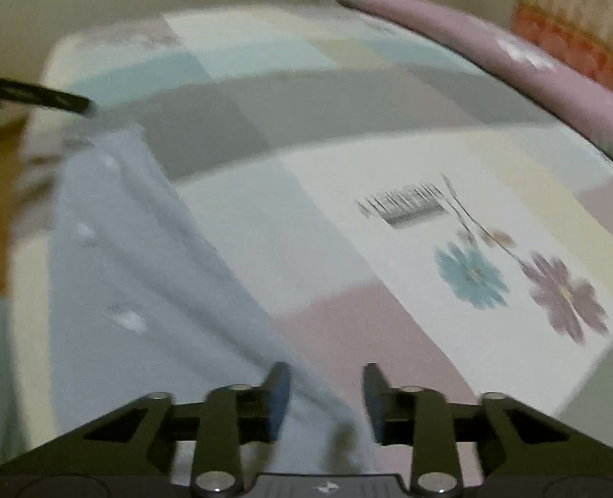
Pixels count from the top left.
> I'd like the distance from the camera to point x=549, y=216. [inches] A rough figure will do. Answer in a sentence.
Relative to the camera, point x=549, y=216 sits at a depth of 15 inches.
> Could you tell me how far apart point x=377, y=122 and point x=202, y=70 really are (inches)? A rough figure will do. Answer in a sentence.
The segment joining point x=377, y=122 and point x=202, y=70 has a length of 12 inches.
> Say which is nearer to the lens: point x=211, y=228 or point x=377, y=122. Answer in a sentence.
Point x=211, y=228 and point x=377, y=122 differ in depth, and the closer of them is point x=211, y=228.
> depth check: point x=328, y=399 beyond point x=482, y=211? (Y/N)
N.
